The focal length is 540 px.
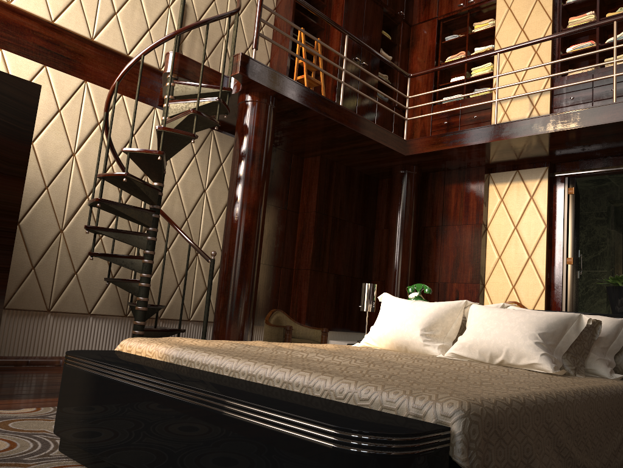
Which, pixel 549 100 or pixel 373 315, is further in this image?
pixel 373 315

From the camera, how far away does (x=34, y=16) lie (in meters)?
3.92

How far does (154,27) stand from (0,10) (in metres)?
1.18

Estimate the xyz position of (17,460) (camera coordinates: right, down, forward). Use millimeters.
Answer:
(-902, 694, 1657)

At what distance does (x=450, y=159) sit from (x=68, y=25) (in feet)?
11.9

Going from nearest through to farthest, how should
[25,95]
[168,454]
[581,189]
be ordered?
[168,454]
[25,95]
[581,189]

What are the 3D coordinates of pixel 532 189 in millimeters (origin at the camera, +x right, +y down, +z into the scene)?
(2162, -432, 5289)

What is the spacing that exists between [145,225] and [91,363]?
230 cm

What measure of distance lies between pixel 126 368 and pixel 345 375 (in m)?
0.64

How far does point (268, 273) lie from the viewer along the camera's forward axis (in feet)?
17.9

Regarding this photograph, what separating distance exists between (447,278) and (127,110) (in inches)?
138

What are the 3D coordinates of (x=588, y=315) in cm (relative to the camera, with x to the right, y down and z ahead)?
(129, 38, 251)

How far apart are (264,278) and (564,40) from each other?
392 centimetres

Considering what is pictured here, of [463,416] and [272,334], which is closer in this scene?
[463,416]

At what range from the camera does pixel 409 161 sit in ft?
18.6

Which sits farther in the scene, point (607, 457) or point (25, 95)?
point (25, 95)

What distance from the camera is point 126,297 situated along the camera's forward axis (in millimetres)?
4336

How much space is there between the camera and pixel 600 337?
2.38 meters

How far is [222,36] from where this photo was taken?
5.16 meters

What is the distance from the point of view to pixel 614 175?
5.83 metres

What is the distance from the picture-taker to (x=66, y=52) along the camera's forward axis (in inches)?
164

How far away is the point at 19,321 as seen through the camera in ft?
12.4

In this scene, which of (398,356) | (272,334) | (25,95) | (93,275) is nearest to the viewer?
(398,356)
